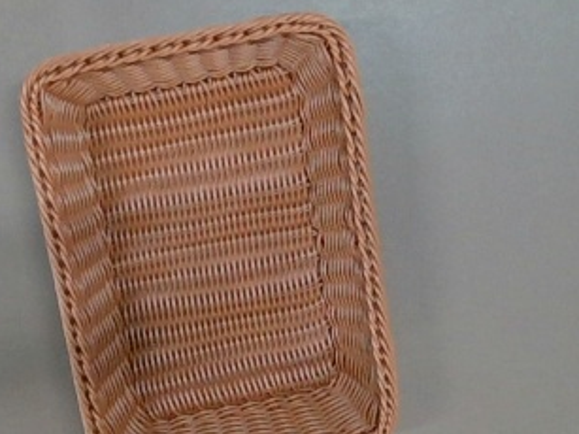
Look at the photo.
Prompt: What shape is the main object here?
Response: It is a rectangle with rounded corners.

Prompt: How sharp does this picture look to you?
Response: It looks a little soft and low in resolution, though the main details are still clear.

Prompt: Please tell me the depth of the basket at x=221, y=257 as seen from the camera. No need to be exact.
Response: 60 centimetres

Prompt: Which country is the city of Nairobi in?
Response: Nairobi is in Kenya.

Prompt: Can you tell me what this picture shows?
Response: An empty, orange-brown woven basket sits at a slight tilt on a plain grey surface, seen from above.

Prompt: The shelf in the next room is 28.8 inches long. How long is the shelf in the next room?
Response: 28.8 inches

